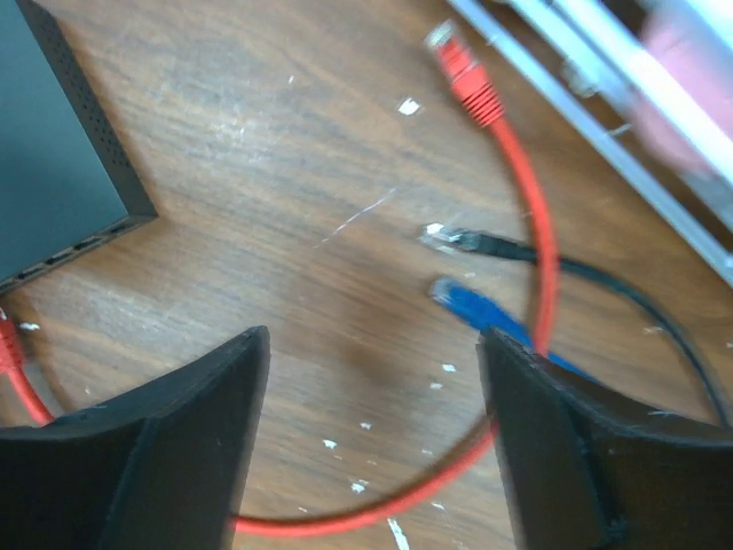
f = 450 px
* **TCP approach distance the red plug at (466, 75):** 0.10 m
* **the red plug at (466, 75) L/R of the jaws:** right
